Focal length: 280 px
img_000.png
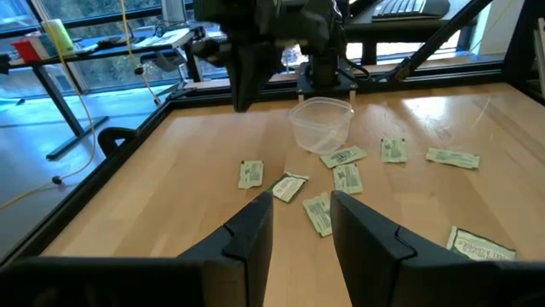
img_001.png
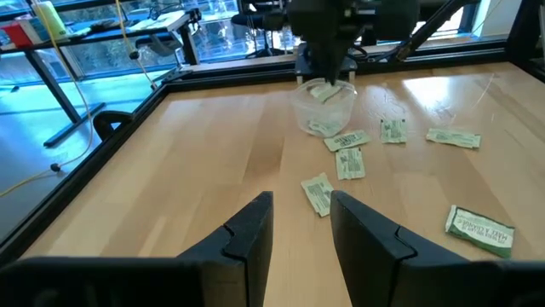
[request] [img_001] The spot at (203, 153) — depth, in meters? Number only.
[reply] 0.44
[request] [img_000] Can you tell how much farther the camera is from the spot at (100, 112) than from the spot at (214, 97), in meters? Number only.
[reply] 2.66
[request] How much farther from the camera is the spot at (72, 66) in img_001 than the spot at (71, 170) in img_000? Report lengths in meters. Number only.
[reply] 1.22
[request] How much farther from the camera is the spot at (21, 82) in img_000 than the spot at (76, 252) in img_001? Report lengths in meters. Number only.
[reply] 3.34
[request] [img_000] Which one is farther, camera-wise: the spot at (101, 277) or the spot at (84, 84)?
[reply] spot at (84, 84)
